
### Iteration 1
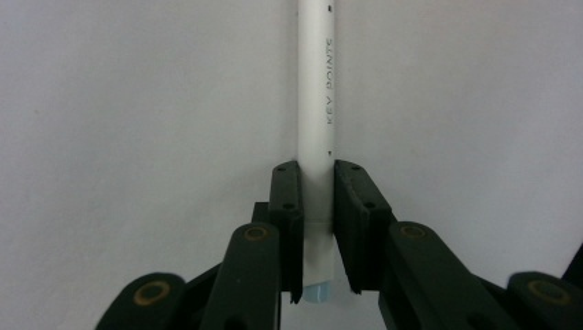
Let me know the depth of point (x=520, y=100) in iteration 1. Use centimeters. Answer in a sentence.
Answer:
Point (x=520, y=100) in iteration 1 lies at roughly 11.5 centimetres from the camera.

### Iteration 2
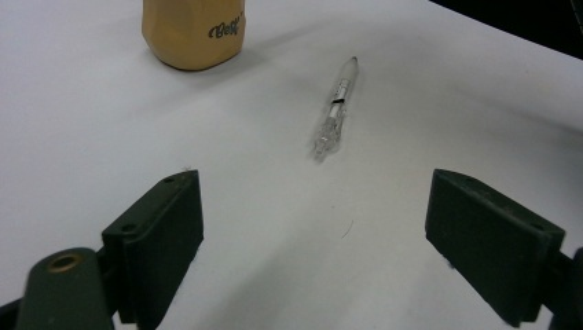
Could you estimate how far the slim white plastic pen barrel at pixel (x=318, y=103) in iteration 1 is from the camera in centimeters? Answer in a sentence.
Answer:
The distance between the lens and the slim white plastic pen barrel at pixel (x=318, y=103) in iteration 1 is 8.7 centimetres.

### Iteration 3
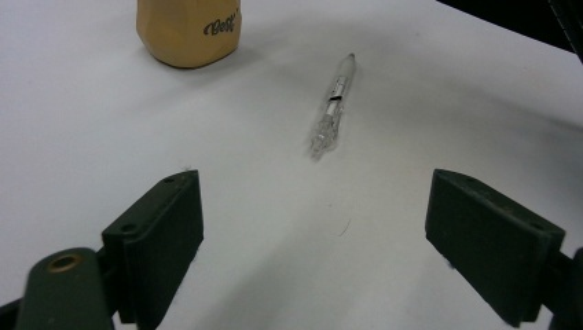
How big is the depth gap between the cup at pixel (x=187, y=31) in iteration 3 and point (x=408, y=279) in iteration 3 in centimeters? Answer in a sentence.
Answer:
The extra depth of the cup at pixel (x=187, y=31) in iteration 3 over point (x=408, y=279) in iteration 3 is 6.7 centimetres.
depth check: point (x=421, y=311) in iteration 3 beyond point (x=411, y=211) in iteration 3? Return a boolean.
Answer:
False
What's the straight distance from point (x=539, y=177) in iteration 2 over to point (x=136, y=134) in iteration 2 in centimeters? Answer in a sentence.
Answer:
Going straight from point (x=539, y=177) in iteration 2 to point (x=136, y=134) in iteration 2 covers 29.5 centimetres.
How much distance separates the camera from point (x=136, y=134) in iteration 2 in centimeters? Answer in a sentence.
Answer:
The z-distance from the camera to point (x=136, y=134) in iteration 2 is 19.2 centimetres.
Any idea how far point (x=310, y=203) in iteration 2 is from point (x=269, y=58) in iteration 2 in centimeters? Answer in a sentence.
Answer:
The distance separating point (x=310, y=203) in iteration 2 and point (x=269, y=58) in iteration 2 is roughly 16.7 centimetres.
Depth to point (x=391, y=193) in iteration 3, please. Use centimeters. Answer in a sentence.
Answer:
The range from the camera to point (x=391, y=193) in iteration 3 is 19.0 centimetres.
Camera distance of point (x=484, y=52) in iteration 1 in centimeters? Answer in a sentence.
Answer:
From the lens, point (x=484, y=52) in iteration 1 is about 11.4 centimetres away.
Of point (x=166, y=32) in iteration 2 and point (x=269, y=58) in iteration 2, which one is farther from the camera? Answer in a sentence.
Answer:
Of point (x=269, y=58) in iteration 2 and point (x=166, y=32) in iteration 2, the camera is farther from point (x=269, y=58) in iteration 2.
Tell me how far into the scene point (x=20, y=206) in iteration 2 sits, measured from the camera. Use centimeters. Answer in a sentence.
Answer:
The estimated depth of point (x=20, y=206) in iteration 2 from the camera is 14.7 centimetres.
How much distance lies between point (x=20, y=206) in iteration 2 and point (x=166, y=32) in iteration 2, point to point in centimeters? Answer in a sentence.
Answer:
Point (x=20, y=206) in iteration 2 and point (x=166, y=32) in iteration 2 sit about 14.9 centimetres from each other.
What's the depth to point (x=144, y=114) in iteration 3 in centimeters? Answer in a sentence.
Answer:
The camera is separated from point (x=144, y=114) in iteration 3 by 20.2 centimetres.
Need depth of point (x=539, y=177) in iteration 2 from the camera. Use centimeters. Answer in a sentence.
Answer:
From the lens, point (x=539, y=177) in iteration 2 is about 22.8 centimetres away.
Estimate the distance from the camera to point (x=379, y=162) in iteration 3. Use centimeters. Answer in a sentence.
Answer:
Point (x=379, y=162) in iteration 3 appears at a camera distance of 20.7 centimetres.
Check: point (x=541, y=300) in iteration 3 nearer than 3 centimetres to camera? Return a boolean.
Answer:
False
